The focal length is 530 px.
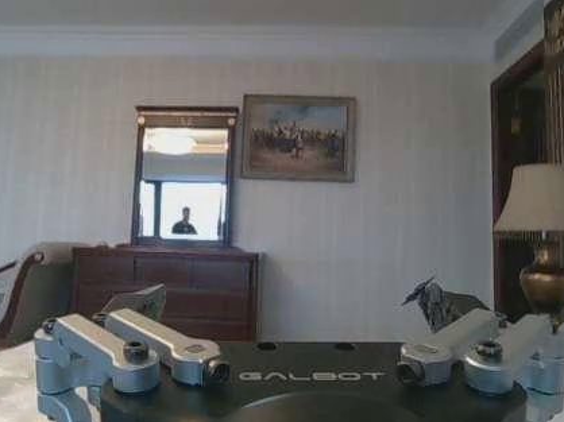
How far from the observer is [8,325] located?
307.9 centimetres

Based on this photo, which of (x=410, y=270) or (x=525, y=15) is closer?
(x=525, y=15)

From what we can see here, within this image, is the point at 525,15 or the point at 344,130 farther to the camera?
the point at 344,130

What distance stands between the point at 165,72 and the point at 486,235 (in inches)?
102.51

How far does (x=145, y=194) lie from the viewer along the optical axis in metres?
3.796

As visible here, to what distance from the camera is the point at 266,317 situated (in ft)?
12.296

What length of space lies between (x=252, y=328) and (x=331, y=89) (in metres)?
1.783

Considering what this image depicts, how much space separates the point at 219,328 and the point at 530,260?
2.040 meters

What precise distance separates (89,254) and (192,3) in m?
1.783

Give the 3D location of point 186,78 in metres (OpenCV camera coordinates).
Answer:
(-0.712, -0.990, 3.876)

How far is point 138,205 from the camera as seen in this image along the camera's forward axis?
3788 millimetres

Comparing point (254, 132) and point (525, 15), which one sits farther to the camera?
point (254, 132)

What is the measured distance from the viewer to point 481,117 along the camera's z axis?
149.06 inches

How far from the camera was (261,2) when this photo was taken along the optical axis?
3415mm

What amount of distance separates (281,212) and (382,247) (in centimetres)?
75.2

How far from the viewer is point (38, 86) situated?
3.906 meters

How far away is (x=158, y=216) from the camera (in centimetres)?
378.6

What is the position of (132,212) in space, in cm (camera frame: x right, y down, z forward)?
(-107.5, 0.8, 378.9)

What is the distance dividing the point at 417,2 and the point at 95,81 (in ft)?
7.838

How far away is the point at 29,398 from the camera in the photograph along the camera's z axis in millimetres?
1102

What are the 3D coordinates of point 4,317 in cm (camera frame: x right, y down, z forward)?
(-161.8, 62.2, 306.9)
